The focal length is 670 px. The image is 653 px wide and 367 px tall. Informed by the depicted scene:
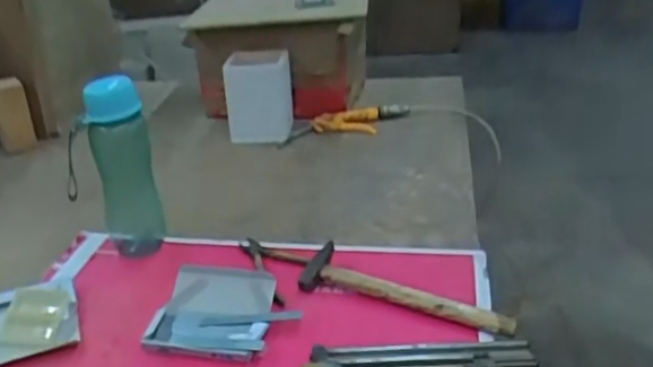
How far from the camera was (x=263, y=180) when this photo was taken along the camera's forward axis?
1.092 meters

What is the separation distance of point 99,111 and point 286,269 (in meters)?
0.305

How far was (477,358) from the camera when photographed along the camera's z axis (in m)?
0.645

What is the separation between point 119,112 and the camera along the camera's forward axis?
2.650 feet

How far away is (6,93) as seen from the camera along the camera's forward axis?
121.1cm

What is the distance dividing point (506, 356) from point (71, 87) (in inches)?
40.57

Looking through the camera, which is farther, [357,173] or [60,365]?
[357,173]

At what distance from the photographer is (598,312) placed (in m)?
1.782

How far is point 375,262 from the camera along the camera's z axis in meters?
0.891

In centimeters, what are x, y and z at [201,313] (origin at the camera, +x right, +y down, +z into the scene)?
(-14.5, 15.1, 76.1)

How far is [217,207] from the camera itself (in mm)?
1118

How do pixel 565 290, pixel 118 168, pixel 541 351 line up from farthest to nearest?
pixel 565 290 → pixel 541 351 → pixel 118 168

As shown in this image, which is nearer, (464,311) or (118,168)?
(464,311)

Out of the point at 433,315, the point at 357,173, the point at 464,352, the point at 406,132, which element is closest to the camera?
the point at 464,352

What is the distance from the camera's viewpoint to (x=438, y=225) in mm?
935

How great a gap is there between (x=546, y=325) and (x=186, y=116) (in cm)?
100.0

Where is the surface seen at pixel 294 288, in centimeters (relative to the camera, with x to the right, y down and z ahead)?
(-3.9, 12.7, 80.5)

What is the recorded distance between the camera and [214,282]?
785 mm

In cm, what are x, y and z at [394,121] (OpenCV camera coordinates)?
(12.8, -11.8, 129.3)

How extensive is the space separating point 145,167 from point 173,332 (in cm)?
25.1

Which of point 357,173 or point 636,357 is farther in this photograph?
point 636,357

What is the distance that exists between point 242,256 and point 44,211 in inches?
13.30

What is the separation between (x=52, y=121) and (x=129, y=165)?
21.87 inches
